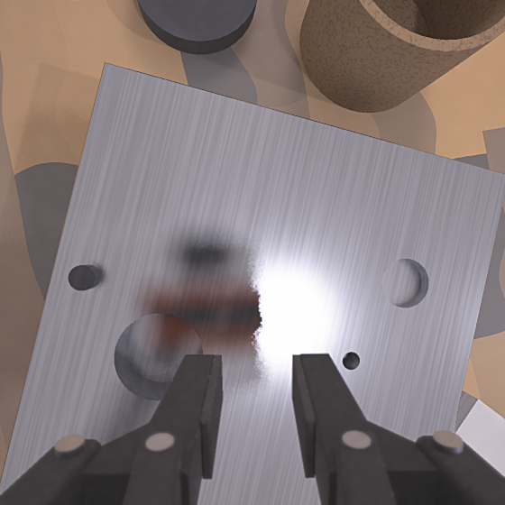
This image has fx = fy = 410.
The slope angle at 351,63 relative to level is 88°.
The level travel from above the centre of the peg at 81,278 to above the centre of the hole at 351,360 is 4.5 inches.
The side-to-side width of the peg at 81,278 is 0.4 inches.
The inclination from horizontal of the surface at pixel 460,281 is 0°.
